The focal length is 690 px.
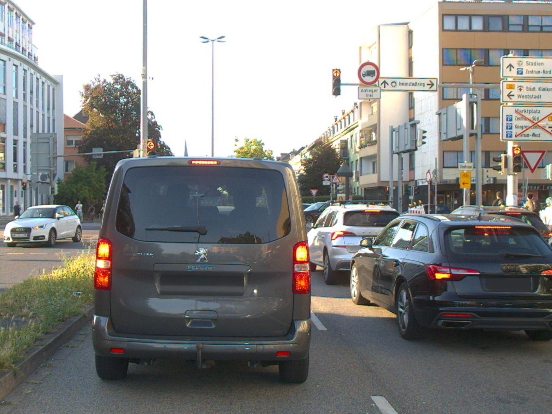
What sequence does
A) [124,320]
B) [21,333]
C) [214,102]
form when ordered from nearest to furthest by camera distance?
[124,320], [21,333], [214,102]

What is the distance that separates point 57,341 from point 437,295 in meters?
4.05

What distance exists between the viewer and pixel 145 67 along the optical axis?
68.8 ft

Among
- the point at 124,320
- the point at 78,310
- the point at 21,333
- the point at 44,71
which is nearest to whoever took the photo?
the point at 124,320

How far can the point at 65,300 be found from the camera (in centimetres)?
792

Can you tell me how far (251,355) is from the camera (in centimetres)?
540

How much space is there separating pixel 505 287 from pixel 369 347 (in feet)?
5.09

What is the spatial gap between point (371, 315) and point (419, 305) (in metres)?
2.02

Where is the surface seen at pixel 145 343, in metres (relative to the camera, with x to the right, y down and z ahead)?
(-1.02, 1.02, 5.33)

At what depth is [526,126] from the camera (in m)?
22.9

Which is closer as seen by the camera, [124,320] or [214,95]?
[124,320]

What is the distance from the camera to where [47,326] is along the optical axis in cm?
737

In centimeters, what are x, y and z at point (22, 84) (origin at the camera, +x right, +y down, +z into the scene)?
(-2621, -1206, 6957)

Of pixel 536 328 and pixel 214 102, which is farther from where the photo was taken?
pixel 214 102

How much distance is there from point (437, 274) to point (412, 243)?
1.23 metres

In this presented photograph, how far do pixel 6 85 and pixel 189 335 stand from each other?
221ft

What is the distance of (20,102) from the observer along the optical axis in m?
69.3

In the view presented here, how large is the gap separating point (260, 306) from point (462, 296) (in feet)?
9.29

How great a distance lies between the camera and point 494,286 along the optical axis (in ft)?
24.5

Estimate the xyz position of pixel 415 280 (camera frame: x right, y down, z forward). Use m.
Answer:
(1.56, 0.79, 7.88)

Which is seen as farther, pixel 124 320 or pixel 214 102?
pixel 214 102

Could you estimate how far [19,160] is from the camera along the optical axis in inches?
2716

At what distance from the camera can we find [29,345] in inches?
255
